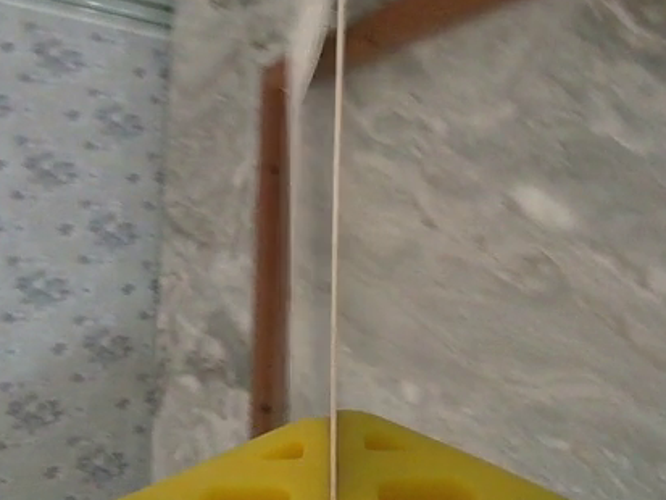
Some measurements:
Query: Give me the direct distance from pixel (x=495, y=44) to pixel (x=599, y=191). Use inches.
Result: 3.3 in
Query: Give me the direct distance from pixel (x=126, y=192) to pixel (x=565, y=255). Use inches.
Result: 20.4 in
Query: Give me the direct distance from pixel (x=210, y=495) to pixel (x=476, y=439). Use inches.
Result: 8.7 in
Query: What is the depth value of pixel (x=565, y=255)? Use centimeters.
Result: 23.9 cm
